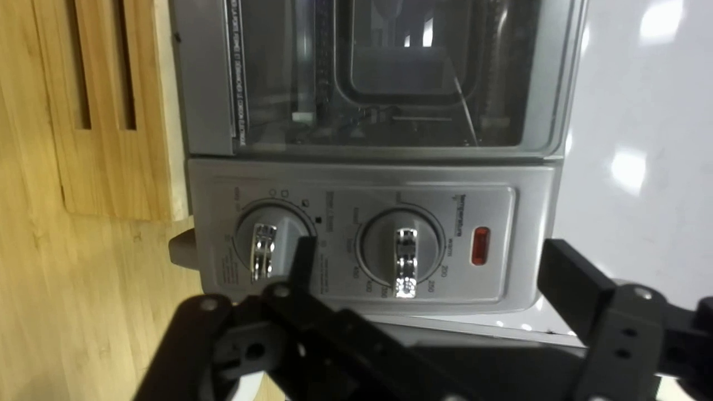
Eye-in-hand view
I'd like the distance from the camera to the wooden stand at pixel (128, 184). In cm, please. Leave out the unit. Answer: 20
How far is the spot at (19, 30) located from the wooden stand at pixel (128, 184) (cm)? Leave out the unit. Answer: 8
Does the spot at (116, 354) appear closer to the camera than the spot at (382, 191) in this picture? Answer: Nope
Depth of the spot at (688, 194) from the viewer (cm)? Leave out the unit. Answer: 62
Could you tell me how far apart the spot at (688, 194) and the spot at (382, 191) really are (cm)? Leave out the unit. Answer: 65
Please report the distance between the lens and the spot at (117, 153). In cm, please. Leave out the unit. Answer: 20
Estimate how far the spot at (117, 153) lies from the spot at (257, 200) in the physical scene. In cm, please. Leave out the unit. Answer: 7
